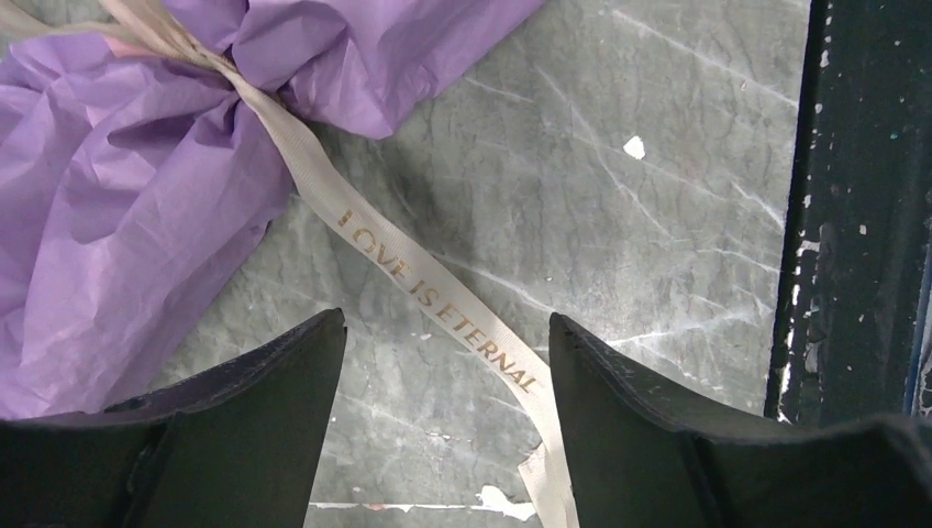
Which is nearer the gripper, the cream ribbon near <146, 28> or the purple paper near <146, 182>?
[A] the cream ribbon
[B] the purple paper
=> [B]
